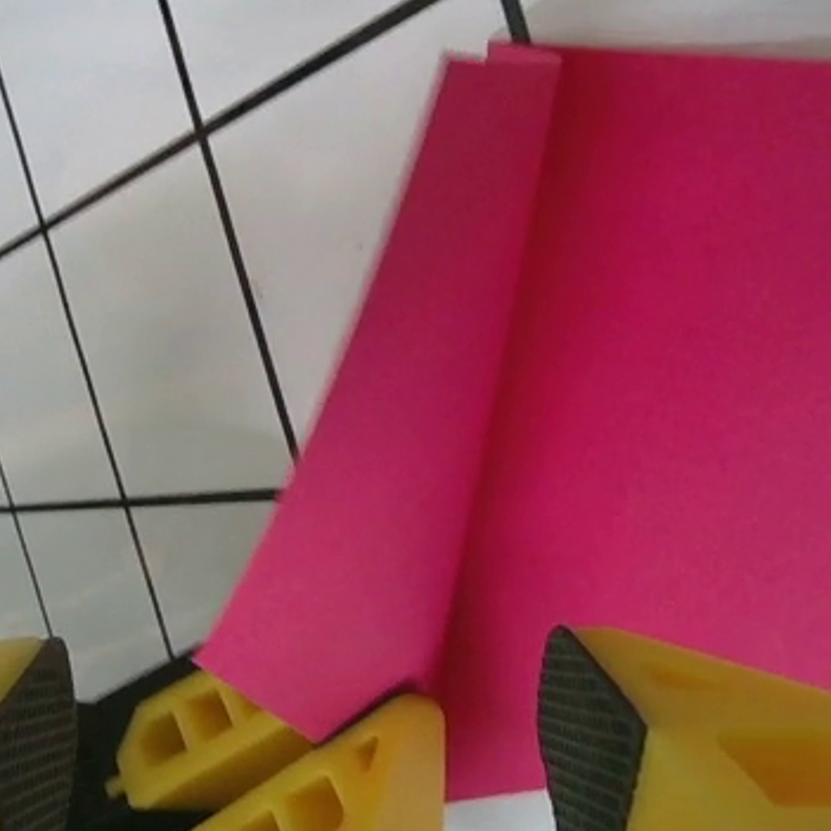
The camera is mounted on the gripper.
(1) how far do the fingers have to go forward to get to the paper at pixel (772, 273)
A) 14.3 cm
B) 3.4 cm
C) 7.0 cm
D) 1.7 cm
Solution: C
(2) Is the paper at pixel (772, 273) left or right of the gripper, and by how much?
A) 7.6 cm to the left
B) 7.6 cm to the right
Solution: B
